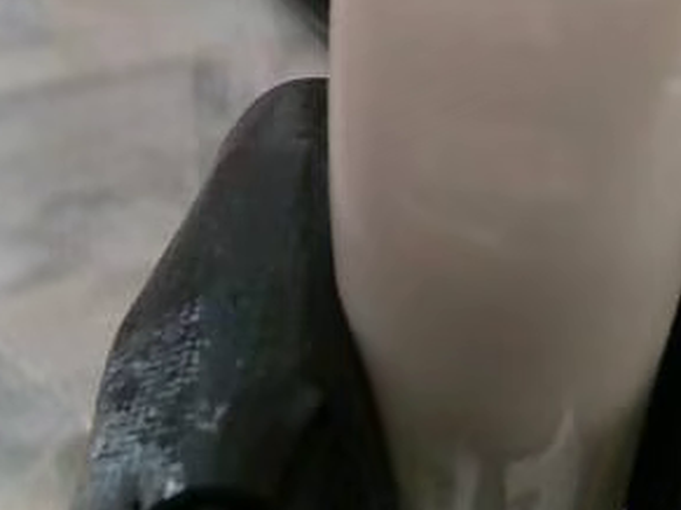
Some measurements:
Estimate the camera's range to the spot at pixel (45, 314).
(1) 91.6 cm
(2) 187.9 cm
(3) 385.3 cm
1
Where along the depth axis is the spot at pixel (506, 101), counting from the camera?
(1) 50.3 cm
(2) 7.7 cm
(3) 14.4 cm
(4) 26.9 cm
2
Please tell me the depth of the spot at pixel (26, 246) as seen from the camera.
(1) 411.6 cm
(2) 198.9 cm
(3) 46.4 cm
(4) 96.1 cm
4
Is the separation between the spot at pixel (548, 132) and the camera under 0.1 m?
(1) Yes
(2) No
1
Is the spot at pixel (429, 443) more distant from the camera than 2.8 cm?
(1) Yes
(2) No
1
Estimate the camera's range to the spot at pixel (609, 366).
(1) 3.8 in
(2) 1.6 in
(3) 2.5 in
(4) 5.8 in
3
